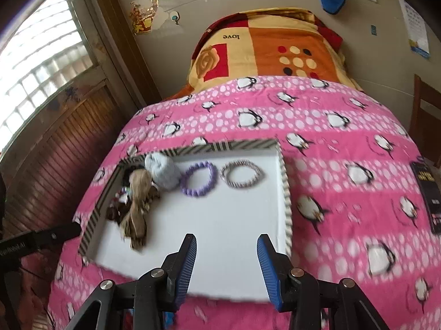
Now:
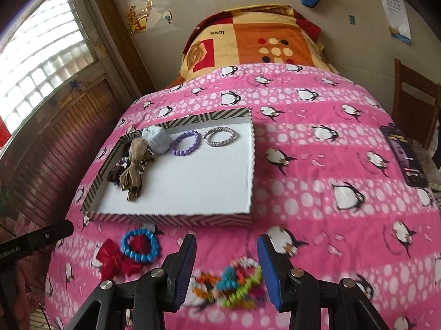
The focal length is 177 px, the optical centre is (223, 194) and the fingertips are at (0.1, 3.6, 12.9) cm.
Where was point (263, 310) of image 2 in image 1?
out of view
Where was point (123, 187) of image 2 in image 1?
[125, 234]
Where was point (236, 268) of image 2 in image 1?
out of view
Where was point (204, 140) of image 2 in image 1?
[221, 177]
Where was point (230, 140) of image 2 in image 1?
[253, 181]
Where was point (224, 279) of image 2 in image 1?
out of view
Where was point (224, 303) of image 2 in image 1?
out of view
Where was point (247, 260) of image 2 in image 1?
out of view
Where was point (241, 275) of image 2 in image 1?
out of view
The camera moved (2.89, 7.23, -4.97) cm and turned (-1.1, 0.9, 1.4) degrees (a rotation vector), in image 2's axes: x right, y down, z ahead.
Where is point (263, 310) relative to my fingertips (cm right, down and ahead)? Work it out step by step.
Same point in image 1: out of view, so can't triangulate
Estimated depth: about 15.7 cm
Right of the camera: about 4.3 cm
Down from the camera: about 12.5 cm
From the fingertips = (right, down, depth) - fingertips = (4.3, 12.5, 15.7) - (0.1, 3.6, 12.9) = (4.2, 8.9, 2.8) cm
Between the fingers? no
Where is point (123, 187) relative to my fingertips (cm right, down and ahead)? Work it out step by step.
Same point in image 1: (125, 234)
Lens distortion: too large to triangulate
Estimated depth: about 27.6 cm
Right of the camera: about -17.6 cm
Down from the camera: about -1.3 cm
From the fingertips = (right, down, depth) - fingertips = (-17.6, -1.3, 27.6) - (0.1, 3.6, 12.9) = (-17.7, -4.9, 14.7) cm
Between the fingers? no
